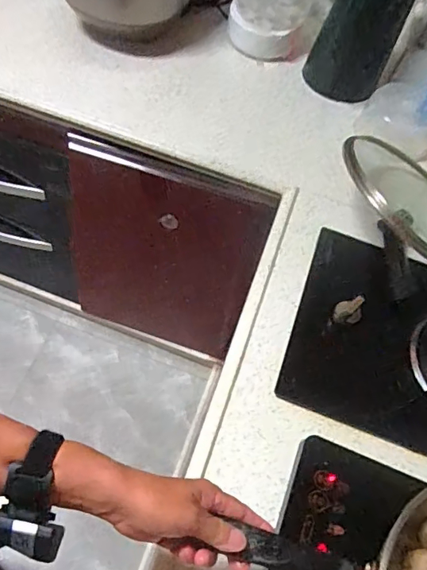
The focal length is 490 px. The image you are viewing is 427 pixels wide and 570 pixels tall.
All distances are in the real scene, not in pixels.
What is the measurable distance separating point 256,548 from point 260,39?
1.001 metres

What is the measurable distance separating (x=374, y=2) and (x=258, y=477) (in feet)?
2.654

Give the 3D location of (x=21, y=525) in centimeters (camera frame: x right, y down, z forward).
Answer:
(-15.8, 19.8, 36.2)

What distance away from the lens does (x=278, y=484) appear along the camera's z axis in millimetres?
623

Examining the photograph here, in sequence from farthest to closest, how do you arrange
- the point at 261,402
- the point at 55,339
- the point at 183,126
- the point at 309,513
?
the point at 55,339
the point at 183,126
the point at 261,402
the point at 309,513

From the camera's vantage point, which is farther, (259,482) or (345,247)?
(345,247)

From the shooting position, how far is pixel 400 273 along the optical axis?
2.747 feet

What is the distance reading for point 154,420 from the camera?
1.415m

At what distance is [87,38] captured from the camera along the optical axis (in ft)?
3.344

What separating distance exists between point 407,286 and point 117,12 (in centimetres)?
77.4

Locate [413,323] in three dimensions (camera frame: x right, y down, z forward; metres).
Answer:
(0.298, 0.066, 0.791)

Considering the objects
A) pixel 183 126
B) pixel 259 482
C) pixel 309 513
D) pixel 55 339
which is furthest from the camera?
pixel 55 339

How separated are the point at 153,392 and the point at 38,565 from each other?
574 millimetres

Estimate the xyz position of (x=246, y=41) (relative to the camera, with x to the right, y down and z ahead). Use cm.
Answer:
(5.7, -49.3, 109.3)

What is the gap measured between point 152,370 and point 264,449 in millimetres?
880

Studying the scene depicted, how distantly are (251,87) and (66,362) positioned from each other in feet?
2.927

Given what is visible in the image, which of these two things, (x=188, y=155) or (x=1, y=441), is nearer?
(x=1, y=441)

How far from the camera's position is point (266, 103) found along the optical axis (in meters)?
1.048

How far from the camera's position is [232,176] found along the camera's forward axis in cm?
91.4

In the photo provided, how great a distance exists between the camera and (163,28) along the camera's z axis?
1.035 meters

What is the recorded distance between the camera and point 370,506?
56.8 cm

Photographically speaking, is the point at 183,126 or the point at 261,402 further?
the point at 183,126

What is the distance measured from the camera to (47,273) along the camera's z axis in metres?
1.437
